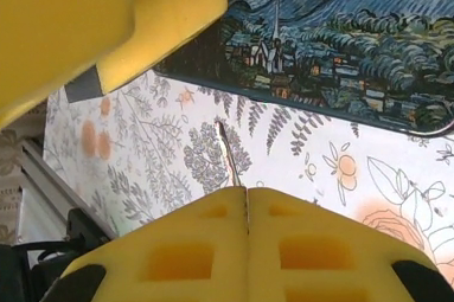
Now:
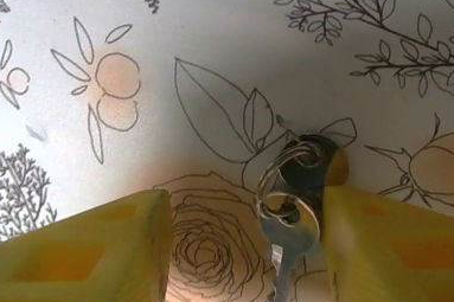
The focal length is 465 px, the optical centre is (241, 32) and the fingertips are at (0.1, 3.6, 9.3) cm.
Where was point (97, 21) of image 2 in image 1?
[337, 142]
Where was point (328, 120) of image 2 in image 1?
[431, 182]
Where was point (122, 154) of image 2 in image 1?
[352, 201]
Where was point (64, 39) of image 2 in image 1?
[326, 150]
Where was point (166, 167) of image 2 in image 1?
[369, 207]
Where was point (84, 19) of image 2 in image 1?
[333, 141]
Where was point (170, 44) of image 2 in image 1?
[364, 150]
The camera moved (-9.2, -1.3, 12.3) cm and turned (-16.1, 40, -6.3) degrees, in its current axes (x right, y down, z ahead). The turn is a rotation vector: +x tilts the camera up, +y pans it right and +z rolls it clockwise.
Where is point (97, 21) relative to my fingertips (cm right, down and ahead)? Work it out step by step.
Same point in image 1: (337, 142)
Lens distortion: small
Without the rotation = (337, 142) rotated by (16.1, -40, 6.3) degrees = (-16, 0)
Shift in x = -16 - 97 = -113 px
Pixels from centre = -16 - 241 = -257 px
Depth = (focal length * move right - pixels from centre * move ahead) / shift = (465 * (-9.2) - (-257) * 12.3) / (-113) = (-4278 - (-3161.1)) / (-113) = -1116.9 / (-113) = 9.9 cm
Right of the camera = (x - centre x) * depth / focal length = (97 - 241) * 9.9 / 465 = -3.1 cm
Down from the camera = (y - centre y) * depth / focal length = (21 - 32) * 9.9 / 465 = -0.2 cm
From the fingertips = (right, down, depth) - fingertips = (-3.1, -0.2, 9.9) - (0.1, 3.6, 9.3) = (-3.2, -3.8, 0.6) cm
Between the fingers? no
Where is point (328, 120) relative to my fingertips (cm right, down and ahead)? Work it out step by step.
Same point in image 1: (431, 182)
Lens distortion: small
Without the rotation = (431, 182) rotated by (16.1, -40, 6.3) degrees = (80, 41)
Shift in x = 80 - 328 = -248 px
Pixels from centre = 80 - 241 = -161 px
Depth = (focal length * move right - pixels from centre * move ahead) / shift = (465 * (-9.2) - (-161) * 12.3) / (-248) = (-4278 - (-1980.3)) / (-248) = -2297.7 / (-248) = 9.3 cm
Right of the camera = (x - centre x) * depth / focal length = (328 - 241) * 9.3 / 465 = 1.7 cm
Down from the camera = (y - centre y) * depth / focal length = (120 - 32) * 9.3 / 465 = 1.8 cm
From the fingertips = (right, down, depth) - fingertips = (1.7, 1.8, 9.3) - (0.1, 3.6, 9.3) = (1.6, -1.8, 0.0) cm
Between the fingers? maybe
